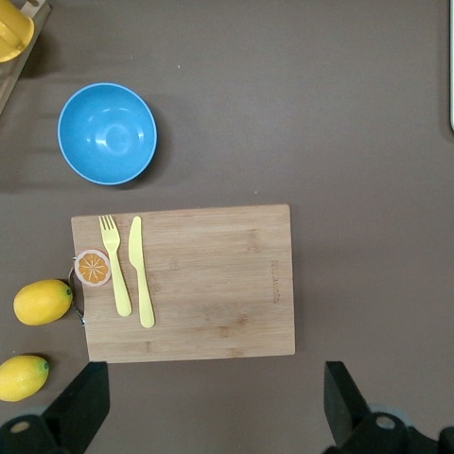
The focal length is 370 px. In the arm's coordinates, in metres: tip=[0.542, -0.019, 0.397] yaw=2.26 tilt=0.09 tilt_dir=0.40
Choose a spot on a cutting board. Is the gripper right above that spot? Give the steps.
Cutting board: pixel (219, 262)
Where the gripper would land: (240, 226)
Error right in the image ≈ -0.032 m
Error up in the image ≈ -0.054 m
Image right, in the arm's axes = (cos(yaw), sin(yaw)) = (cos(2.26), sin(2.26)) = (-0.636, 0.772)
Image up, in the arm's axes = (-sin(yaw), cos(yaw)) = (-0.772, -0.636)
Move = error right * image right + error up * image up = -0.032 * (-0.636, 0.772) + (-0.054) * (-0.772, -0.636) = (0.062, 0.010) m
Goal = tip + move = (0.542, -0.019) + (0.062, 0.010) = (0.604, -0.009) m
Length of the move = sqrt(0.062^2 + 0.010^2) = 0.063 m
Lined up (within 0.02 m)? 0.063 >= 0.02, so no
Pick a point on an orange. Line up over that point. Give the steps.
Orange: pixel (93, 270)
Where the gripper would land: (240, 226)
Error right in the image ≈ -0.226 m
Error up in the image ≈ -0.062 m
Image right, in the arm's axes = (cos(yaw), sin(yaw)) = (cos(2.26), sin(2.26)) = (-0.636, 0.772)
Image up, in the arm's axes = (-sin(yaw), cos(yaw)) = (-0.772, -0.636)
Move = error right * image right + error up * image up = -0.226 * (-0.636, 0.772) + (-0.062) * (-0.772, -0.636) = (0.192, -0.135) m
Goal = tip + move = (0.542, -0.019) + (0.192, -0.135) = (0.734, -0.154) m
Length of the move = sqrt(0.192^2 + (-0.135)^2) = 0.235 m
Already lined up (within 0.02 m)? 0.235 >= 0.02, so no
